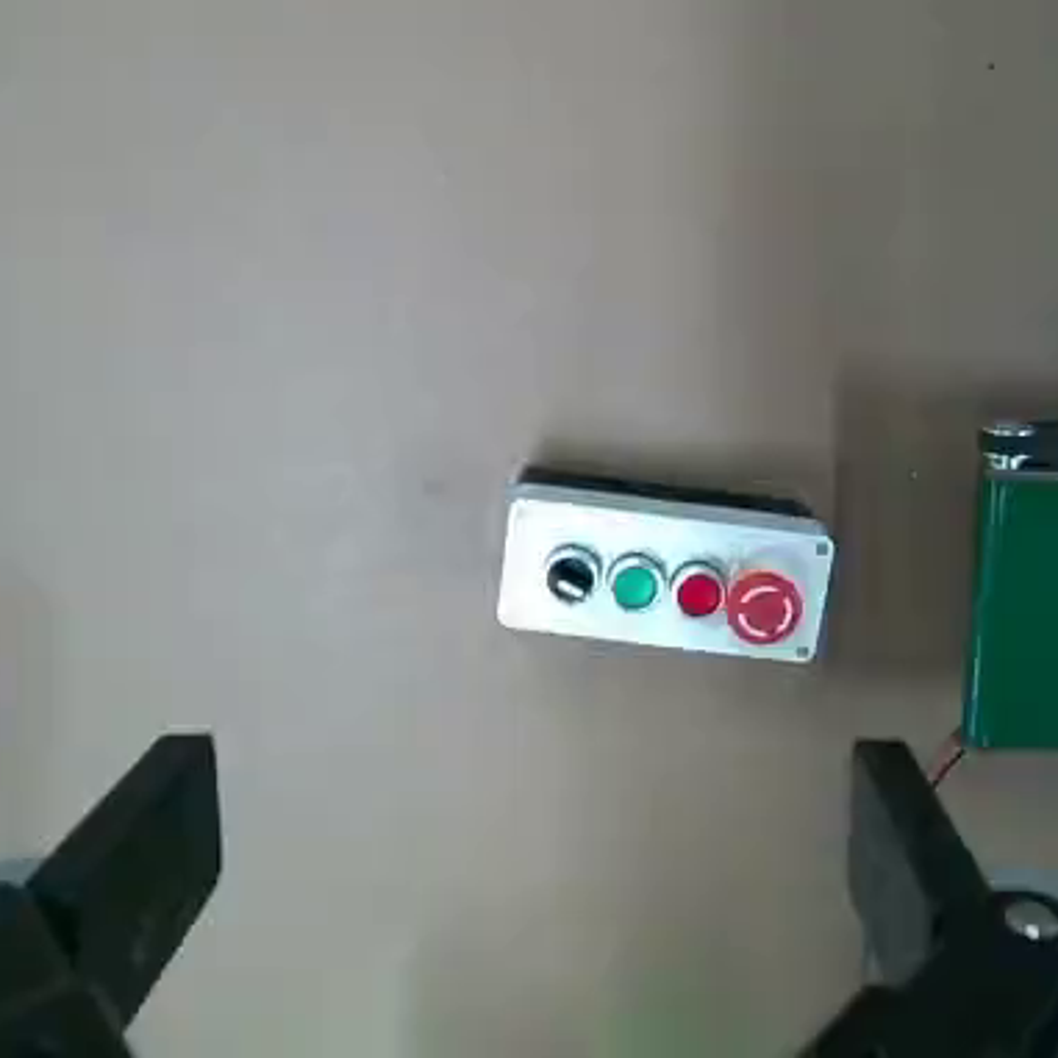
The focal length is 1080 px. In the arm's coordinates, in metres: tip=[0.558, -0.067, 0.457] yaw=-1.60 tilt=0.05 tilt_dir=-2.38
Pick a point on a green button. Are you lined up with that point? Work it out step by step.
Green button: pixel (634, 587)
Going straight down, the gripper lands at: (569, 365)
Error right in the picture ≈ 0.033 m
Error up in the picture ≈ -0.106 m
Picture right, in the arm's axes = (cos(yaw), sin(yaw)) = (cos(-1.60), sin(-1.60)) = (-0.029, -1.000)
Picture up, in the arm's axes = (-sin(yaw), cos(yaw)) = (1.000, -0.029)
Move = error right * picture right + error up * picture up = 0.033 * (-0.029, -1.000) + (-0.106) * (1.000, -0.029) = (-0.107, -0.030) m
Target = tip + move = (0.558, -0.067) + (-0.107, -0.030) = (0.451, -0.097) m
Length of the move = sqrt((-0.107)^2 + (-0.030)^2) = 0.111 m
Lined up (within 0.02 m)? 0.111 >= 0.02, so no
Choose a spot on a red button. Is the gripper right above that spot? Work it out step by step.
Red button: pixel (765, 598)
Going straight down, the gripper lands at: (569, 365)
Error right in the picture ≈ 0.099 m
Error up in the picture ≈ -0.109 m
Picture right, in the arm's axes = (cos(yaw), sin(yaw)) = (cos(-1.60), sin(-1.60)) = (-0.029, -1.000)
Picture up, in the arm's axes = (-sin(yaw), cos(yaw)) = (1.000, -0.029)
Move = error right * picture right + error up * picture up = 0.099 * (-0.029, -1.000) + (-0.109) * (1.000, -0.029) = (-0.112, -0.096) m
Target = tip + move = (0.558, -0.067) + (-0.112, -0.096) = (0.446, -0.163) m
Length of the move = sqrt((-0.112)^2 + (-0.096)^2) = 0.148 m
Lined up (within 0.02 m)? 0.148 >= 0.02, so no
